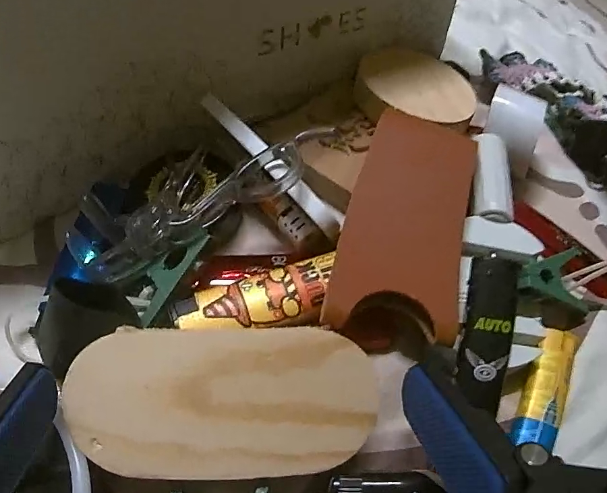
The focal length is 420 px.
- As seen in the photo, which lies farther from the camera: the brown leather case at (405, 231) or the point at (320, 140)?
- the point at (320, 140)
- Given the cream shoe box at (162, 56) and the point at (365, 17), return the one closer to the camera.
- the cream shoe box at (162, 56)
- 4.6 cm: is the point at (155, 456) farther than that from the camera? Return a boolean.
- true
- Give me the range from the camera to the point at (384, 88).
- 19.2 cm
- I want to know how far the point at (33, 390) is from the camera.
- 8.1 cm
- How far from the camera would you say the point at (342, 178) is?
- 17.8 cm
